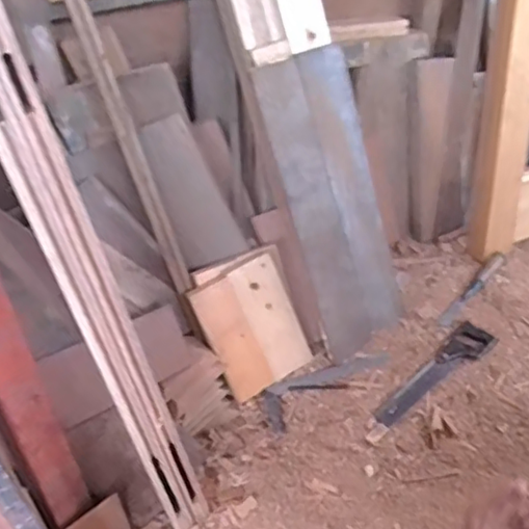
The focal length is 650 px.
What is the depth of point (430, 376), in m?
1.436
